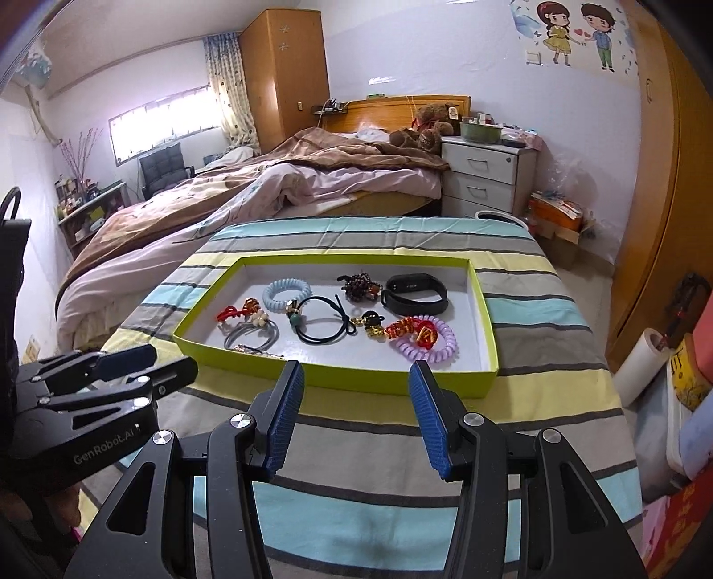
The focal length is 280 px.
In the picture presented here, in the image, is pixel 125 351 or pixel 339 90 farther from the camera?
pixel 339 90

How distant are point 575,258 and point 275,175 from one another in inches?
62.25

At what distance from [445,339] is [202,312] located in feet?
0.811

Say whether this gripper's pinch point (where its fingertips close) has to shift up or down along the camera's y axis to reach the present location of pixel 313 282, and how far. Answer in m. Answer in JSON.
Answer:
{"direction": "up", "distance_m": 0.056}

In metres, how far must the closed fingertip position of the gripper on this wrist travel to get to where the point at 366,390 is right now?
0.074

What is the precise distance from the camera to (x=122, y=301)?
556mm

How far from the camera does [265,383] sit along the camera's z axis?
0.213 meters

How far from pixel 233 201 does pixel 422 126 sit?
3.891 feet

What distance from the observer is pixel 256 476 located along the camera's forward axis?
0.205 ft

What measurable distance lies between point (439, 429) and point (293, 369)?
63 mm

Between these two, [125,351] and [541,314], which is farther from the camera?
[541,314]

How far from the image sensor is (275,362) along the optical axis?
0.194m

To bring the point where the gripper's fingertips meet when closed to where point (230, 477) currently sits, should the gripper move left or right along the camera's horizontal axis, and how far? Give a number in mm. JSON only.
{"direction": "left", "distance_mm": 32}

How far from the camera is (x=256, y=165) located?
166.1cm

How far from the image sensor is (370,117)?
5.974ft

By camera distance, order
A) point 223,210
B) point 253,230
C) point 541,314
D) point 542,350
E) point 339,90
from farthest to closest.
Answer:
point 339,90 > point 223,210 > point 253,230 > point 541,314 > point 542,350

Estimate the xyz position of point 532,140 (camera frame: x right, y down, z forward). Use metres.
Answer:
(0.916, -0.812, 1.012)

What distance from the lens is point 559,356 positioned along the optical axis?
0.195 m

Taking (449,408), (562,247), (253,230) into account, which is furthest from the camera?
(562,247)

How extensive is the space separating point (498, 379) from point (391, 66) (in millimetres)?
2304

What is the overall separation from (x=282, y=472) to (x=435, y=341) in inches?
6.37

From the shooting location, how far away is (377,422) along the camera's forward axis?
0.590ft

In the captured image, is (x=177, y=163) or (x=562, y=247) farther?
(x=177, y=163)

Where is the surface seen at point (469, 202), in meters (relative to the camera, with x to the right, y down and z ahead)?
(0.564, -0.470, 1.199)

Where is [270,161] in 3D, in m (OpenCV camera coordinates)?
(-0.583, -0.955, 1.678)

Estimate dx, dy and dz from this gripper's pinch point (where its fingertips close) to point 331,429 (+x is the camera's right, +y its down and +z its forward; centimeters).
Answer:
(-1.7, 5.5, 4.9)

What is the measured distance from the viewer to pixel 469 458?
0.211 feet
